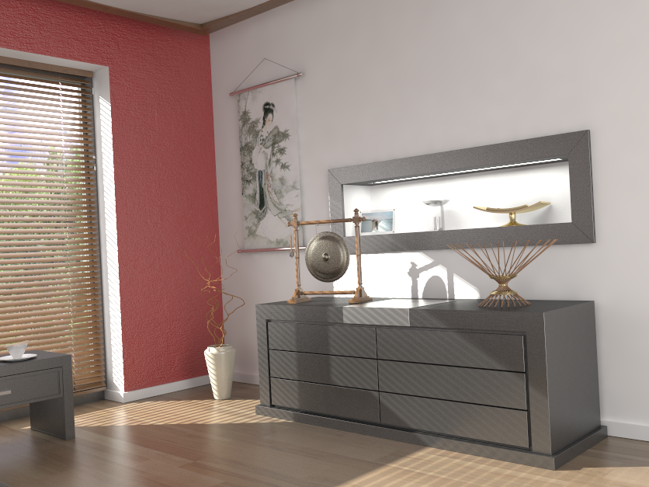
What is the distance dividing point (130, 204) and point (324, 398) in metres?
1.86

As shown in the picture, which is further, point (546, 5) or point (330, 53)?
point (330, 53)

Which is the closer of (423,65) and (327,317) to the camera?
(327,317)

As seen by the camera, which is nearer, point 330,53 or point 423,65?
point 423,65

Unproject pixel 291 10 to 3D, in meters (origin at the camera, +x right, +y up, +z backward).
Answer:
(-0.21, 1.47, -4.36)

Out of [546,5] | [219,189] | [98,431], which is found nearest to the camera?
[546,5]

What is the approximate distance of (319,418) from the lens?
3480 millimetres

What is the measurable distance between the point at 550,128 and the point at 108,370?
3062 millimetres

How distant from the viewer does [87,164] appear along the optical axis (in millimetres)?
4408

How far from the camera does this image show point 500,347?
279 cm

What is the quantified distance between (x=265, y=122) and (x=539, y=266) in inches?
82.8

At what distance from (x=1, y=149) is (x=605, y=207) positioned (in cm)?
334

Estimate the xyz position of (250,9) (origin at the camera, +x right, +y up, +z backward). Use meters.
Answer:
(-0.45, 1.41, -4.18)

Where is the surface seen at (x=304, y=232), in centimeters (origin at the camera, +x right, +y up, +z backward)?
(-12, 7, -433)

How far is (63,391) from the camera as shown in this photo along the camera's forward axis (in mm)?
3489

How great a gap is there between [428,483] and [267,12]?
3187 millimetres

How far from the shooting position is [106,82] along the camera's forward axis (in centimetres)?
437

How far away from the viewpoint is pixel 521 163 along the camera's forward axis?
11.2 feet

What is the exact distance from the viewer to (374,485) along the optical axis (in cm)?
258

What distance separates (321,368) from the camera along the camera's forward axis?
11.4 feet

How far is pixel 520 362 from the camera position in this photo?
2.73 meters

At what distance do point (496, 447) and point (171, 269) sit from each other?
260 centimetres

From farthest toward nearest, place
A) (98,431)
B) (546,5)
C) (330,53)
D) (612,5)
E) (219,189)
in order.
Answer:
1. (219,189)
2. (330,53)
3. (98,431)
4. (546,5)
5. (612,5)
